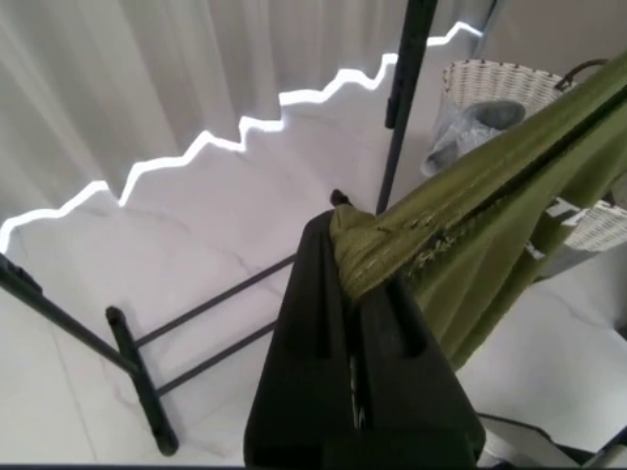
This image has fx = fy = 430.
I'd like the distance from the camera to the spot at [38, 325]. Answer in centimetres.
108.6 cm
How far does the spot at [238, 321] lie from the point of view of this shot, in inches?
43.1 in
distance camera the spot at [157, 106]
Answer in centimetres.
122.6 cm
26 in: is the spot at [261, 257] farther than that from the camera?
Yes
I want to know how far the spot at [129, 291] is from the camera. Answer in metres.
1.143 m
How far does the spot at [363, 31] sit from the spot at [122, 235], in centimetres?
107.1 cm
